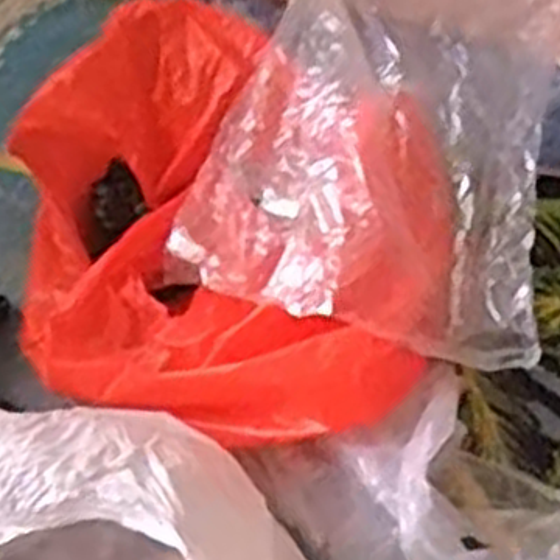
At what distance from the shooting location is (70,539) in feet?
2.08

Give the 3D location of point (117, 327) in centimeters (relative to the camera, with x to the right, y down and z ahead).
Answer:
(-9.5, 2.8, 66.2)

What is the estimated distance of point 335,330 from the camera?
59.6 centimetres

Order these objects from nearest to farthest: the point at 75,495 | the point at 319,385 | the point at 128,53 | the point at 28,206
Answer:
the point at 75,495
the point at 319,385
the point at 128,53
the point at 28,206

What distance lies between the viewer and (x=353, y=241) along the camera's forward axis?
588 millimetres

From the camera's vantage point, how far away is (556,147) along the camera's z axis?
29.54 inches

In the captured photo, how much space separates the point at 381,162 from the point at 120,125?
184 mm

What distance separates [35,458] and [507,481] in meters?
0.28

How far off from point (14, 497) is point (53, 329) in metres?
0.21

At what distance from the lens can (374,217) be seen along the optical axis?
59.5 cm

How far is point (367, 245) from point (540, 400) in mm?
168

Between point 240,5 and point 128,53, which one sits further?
point 240,5

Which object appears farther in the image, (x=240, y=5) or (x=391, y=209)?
(x=240, y=5)

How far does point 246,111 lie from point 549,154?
221 millimetres

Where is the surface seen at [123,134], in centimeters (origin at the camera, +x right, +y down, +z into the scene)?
(-9.8, -9.1, 71.0)

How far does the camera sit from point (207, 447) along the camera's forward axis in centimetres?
57.8

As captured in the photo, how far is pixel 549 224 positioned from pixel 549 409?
0.14m

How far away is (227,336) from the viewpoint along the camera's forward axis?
0.61 metres

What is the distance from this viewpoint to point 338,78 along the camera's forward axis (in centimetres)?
65.0

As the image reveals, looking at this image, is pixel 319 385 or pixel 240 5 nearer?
pixel 319 385

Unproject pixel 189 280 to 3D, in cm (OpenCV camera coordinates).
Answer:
(-5.3, 0.1, 65.4)

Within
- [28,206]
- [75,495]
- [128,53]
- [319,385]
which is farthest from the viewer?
[28,206]

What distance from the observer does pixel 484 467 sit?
638 millimetres
